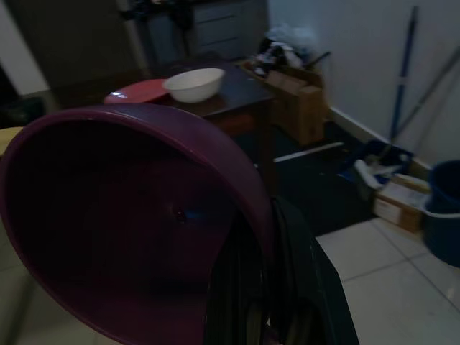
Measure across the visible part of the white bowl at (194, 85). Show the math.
Real size ≈ 13.9 cm
Opposite edges: (169, 92), (222, 79)
Apparent size = √((222 - 169)² + (92 - 79)²) = 55 px
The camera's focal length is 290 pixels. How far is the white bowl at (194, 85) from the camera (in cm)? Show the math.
Depth = focal length · real size / apparent size = 290 · 13.9 / 55 = 73.3 cm
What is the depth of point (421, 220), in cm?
105.6
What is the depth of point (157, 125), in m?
0.064
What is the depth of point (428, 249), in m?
1.034
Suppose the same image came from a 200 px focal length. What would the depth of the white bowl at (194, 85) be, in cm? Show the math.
Depth = focal length · real size / apparent size = 200 · 13.9 / 55 = 50.5 cm
